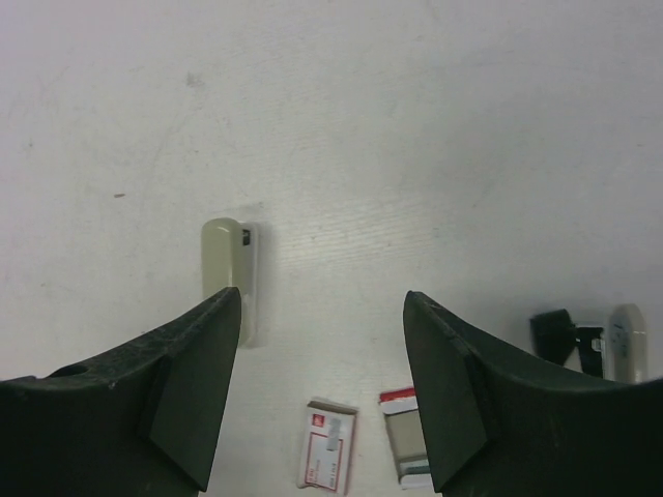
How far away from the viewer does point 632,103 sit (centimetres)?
28.8 centimetres
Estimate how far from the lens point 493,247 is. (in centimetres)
30.5 centimetres
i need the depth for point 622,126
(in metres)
0.288 metres
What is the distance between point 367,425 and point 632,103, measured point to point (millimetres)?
308 millimetres
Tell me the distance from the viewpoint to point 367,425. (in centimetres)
32.1 centimetres
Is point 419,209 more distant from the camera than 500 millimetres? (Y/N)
N
